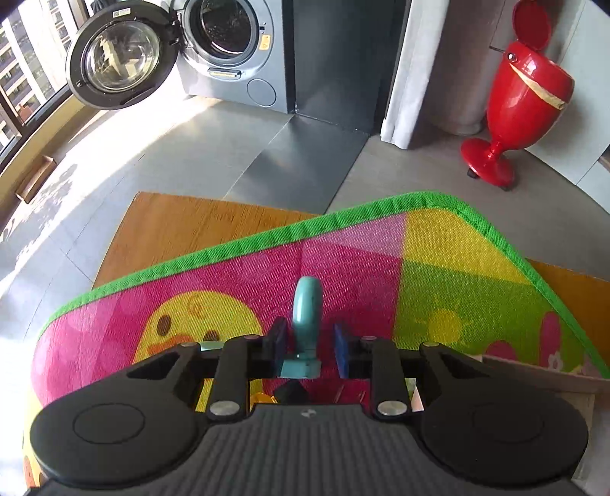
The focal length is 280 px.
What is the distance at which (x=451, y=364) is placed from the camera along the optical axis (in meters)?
0.08

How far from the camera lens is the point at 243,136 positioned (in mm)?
1033

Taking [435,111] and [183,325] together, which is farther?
[435,111]

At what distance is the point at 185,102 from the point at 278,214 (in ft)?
4.48

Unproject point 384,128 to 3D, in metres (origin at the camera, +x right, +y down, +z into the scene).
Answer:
(0.272, -0.474, 0.946)

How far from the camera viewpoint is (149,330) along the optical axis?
0.512 feet

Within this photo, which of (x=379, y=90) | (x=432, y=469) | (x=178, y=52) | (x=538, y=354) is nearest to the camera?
(x=432, y=469)

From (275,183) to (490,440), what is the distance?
0.93 metres

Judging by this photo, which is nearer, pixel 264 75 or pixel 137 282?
pixel 137 282

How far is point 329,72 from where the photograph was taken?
2.712ft

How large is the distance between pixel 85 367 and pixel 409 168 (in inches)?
40.51

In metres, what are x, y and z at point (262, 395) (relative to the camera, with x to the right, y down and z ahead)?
(-0.026, 0.075, 0.141)

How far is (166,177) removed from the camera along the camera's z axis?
3.095ft

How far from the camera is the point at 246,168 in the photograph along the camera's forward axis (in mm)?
949

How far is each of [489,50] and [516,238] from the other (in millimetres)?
696

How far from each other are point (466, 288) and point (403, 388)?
13.1cm

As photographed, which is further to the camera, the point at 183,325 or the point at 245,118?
the point at 245,118

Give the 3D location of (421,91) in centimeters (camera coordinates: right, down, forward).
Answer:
(35.1, -52.5, 74.0)

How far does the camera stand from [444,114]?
98.4 cm

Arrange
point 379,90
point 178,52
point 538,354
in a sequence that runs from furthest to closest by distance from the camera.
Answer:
point 178,52
point 379,90
point 538,354

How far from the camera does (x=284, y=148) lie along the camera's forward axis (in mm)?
982

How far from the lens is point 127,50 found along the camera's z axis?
838mm

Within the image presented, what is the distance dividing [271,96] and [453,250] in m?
1.06
